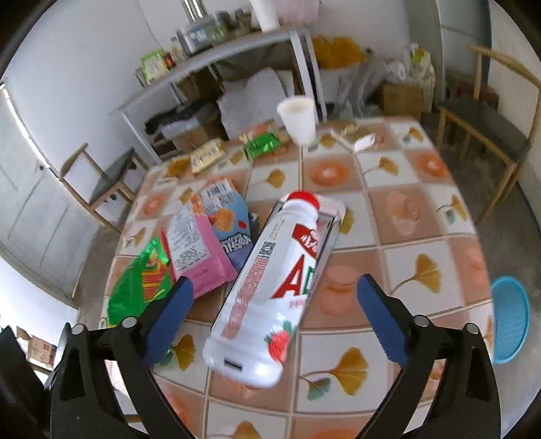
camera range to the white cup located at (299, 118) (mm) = 338
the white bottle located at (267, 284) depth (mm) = 157
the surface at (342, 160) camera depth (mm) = 341
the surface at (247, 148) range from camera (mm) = 387
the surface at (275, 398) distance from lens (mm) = 154
